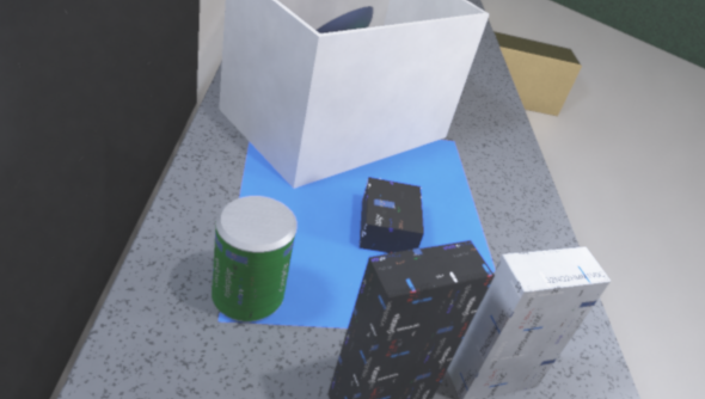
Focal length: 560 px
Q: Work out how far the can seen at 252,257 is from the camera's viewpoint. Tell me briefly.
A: 516 millimetres from the camera.
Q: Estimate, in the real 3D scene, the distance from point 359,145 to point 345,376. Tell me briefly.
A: Roughly 369 millimetres in a straight line.
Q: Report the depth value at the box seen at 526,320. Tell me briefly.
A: 477 millimetres.
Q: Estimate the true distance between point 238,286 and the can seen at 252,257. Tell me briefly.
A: It comes to 43 millimetres.
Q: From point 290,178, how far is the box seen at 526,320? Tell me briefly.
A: My estimate is 378 millimetres.
